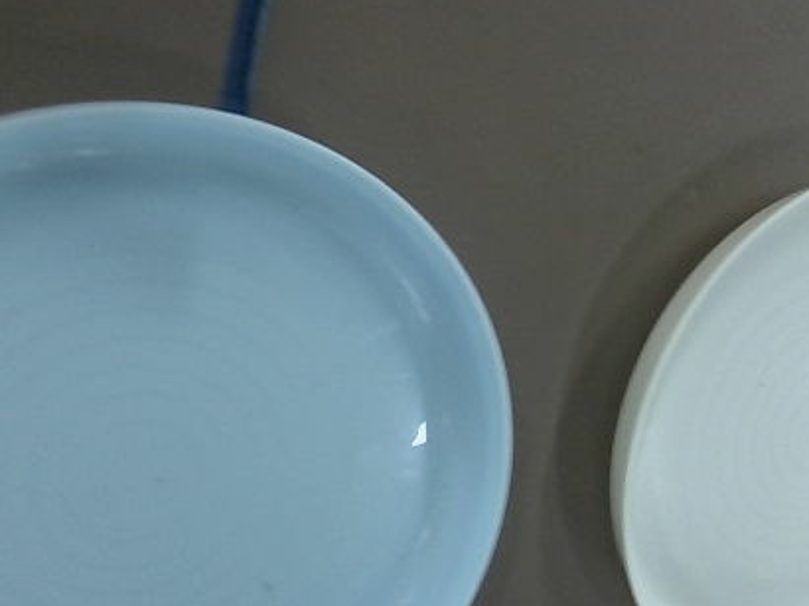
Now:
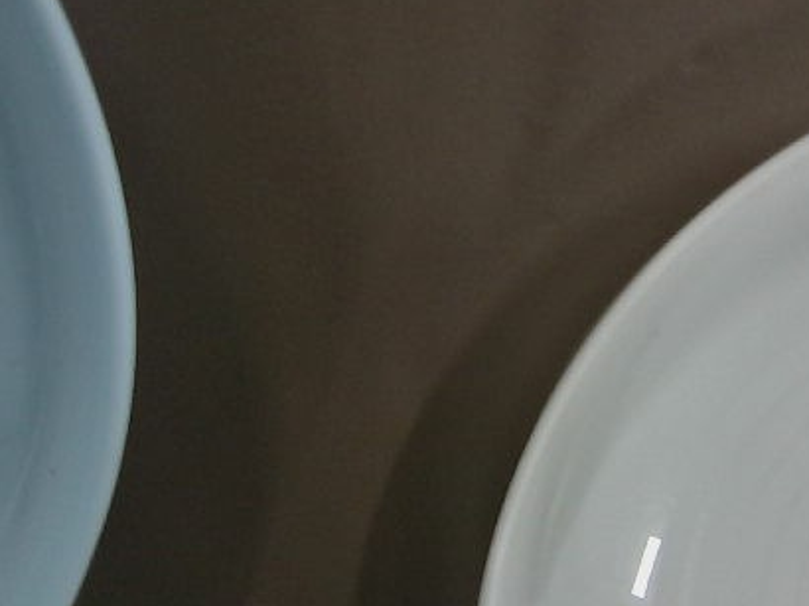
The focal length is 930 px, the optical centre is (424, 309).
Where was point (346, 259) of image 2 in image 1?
[528, 341]
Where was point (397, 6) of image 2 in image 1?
[534, 205]
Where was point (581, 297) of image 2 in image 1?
[641, 327]
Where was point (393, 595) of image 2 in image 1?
[575, 507]
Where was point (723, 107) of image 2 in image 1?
[694, 212]
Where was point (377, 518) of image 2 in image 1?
[562, 469]
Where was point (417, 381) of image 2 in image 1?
[570, 393]
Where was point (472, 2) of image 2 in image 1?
[569, 193]
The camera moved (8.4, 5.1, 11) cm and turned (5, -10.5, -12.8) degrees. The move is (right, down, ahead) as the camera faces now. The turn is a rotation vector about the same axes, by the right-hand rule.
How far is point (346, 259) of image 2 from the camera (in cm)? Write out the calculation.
Same point in image 1: (528, 341)
Lens distortion: small
With the camera's turn undone = (528, 341) rotated by (-5, 10.5, 12.8) degrees = (687, 468)
Shift in x = 687 - 346 = 341 px
Pixels from centre = 687 - 424 = 263 px
Depth = (focal length × move right - pixels from centre × move ahead) / shift = (930 × 8.4 - 263 × 11) / 341 = (7812 - 2893) / 341 = 4919 / 341 = 14.4 cm
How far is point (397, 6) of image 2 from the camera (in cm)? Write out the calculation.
Same point in image 1: (534, 205)
Lens distortion: small
With the camera's turn undone = (534, 205) rotated by (-5, 10.5, 12.8) degrees = (723, 331)
Shift in x = 723 - 397 = 326 px
Pixels from centre = 723 - 424 = 299 px
Depth = (focal length × move right - pixels from centre × move ahead) / shift = (930 × 8.4 - 299 × 11) / 326 = (7812 - 3289) / 326 = 4523 / 326 = 13.9 cm
